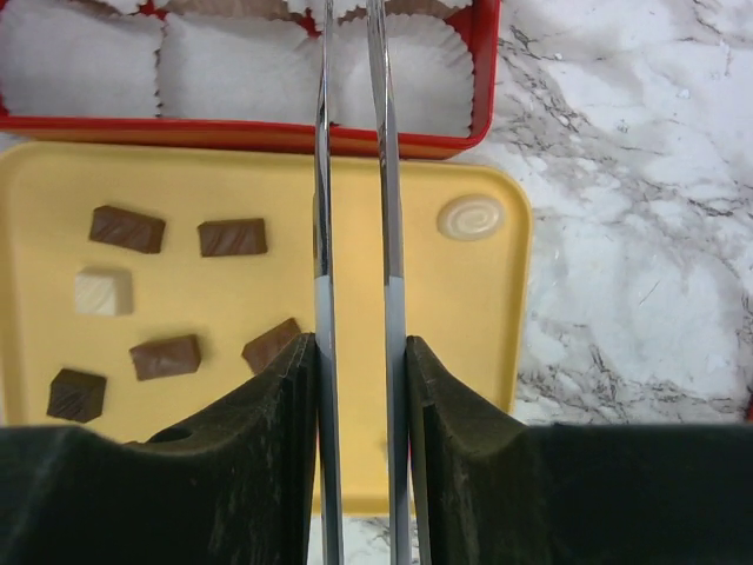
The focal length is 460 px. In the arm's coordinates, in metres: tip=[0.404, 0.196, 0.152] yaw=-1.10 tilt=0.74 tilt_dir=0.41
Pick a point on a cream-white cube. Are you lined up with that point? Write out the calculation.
Cream-white cube: at (102, 288)
Spot straight below the gripper: (361, 290)
Gap right in the picture ≈ -0.147 m
Gap up in the picture ≈ 0.006 m
Picture right, in the arm's axes = (cos(yaw), sin(yaw)) = (cos(-1.10), sin(-1.10)) = (0.454, -0.891)
Picture up, in the arm's axes = (-sin(yaw), cos(yaw)) = (0.891, 0.454)
Move = gap right · picture right + gap up · picture up = -0.147 · (0.454, -0.891) + 0.006 · (0.891, 0.454) = (-0.061, 0.134) m
Target = tip + move = (0.404, 0.196) + (-0.061, 0.134) = (0.343, 0.330) m
Distance to move = √((-0.061)² + 0.134²) = 0.147 m
Lined up (within 0.02 m)? 0.147 ≥ 0.02, so no
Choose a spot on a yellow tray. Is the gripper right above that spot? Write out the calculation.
Yellow tray: at (464, 287)
Spot straight below the gripper: (361, 290)
Gap right in the picture ≈ 0.062 m
Gap up in the picture ≈ 0.000 m
Picture right, in the arm's axes = (cos(yaw), sin(yaw)) = (cos(-1.10), sin(-1.10)) = (0.454, -0.891)
Picture up, in the arm's axes = (-sin(yaw), cos(yaw)) = (0.891, 0.454)
Move = gap right · picture right + gap up · picture up = 0.062 · (0.454, -0.891) + 0.000 · (0.891, 0.454) = (0.028, -0.055) m
Target = tip + move = (0.404, 0.196) + (0.028, -0.055) = (0.432, 0.141) m
Distance to move = √(0.028² + (-0.055)²) = 0.062 m
Lined up (within 0.02 m)? 0.062 ≥ 0.02, so no
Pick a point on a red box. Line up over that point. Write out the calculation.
Red box: at (477, 22)
Spot straight below the gripper: (361, 290)
Gap right in the picture ≈ 0.063 m
Gap up in the picture ≈ 0.142 m
Picture right, in the arm's axes = (cos(yaw), sin(yaw)) = (cos(-1.10), sin(-1.10)) = (0.454, -0.891)
Picture up, in the arm's axes = (-sin(yaw), cos(yaw)) = (0.891, 0.454)
Move = gap right · picture right + gap up · picture up = 0.063 · (0.454, -0.891) + 0.142 · (0.891, 0.454) = (0.155, 0.008) m
Target = tip + move = (0.404, 0.196) + (0.155, 0.008) = (0.559, 0.204) m
Distance to move = √(0.155² + 0.008²) = 0.155 m
Lined up before moving (within 0.02 m)? 0.155 ≥ 0.02, so no
